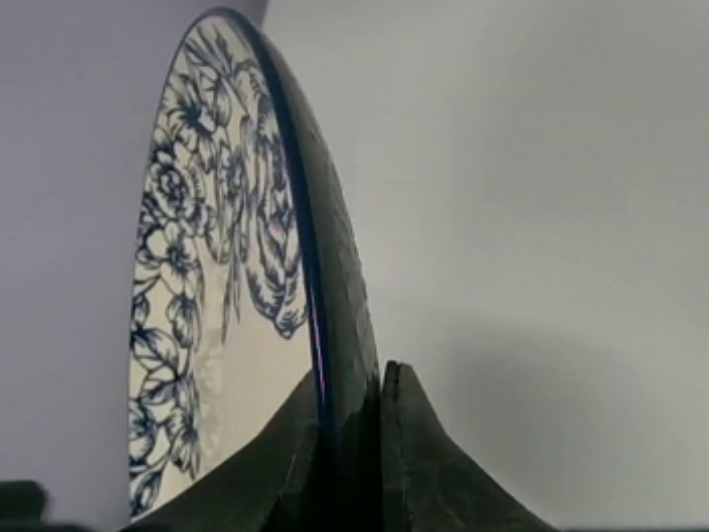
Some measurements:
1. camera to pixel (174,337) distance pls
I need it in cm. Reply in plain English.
Roughly 26 centimeters.
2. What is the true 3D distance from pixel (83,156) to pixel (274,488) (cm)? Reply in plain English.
~64 centimeters
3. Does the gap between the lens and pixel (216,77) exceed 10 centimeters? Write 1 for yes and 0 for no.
1
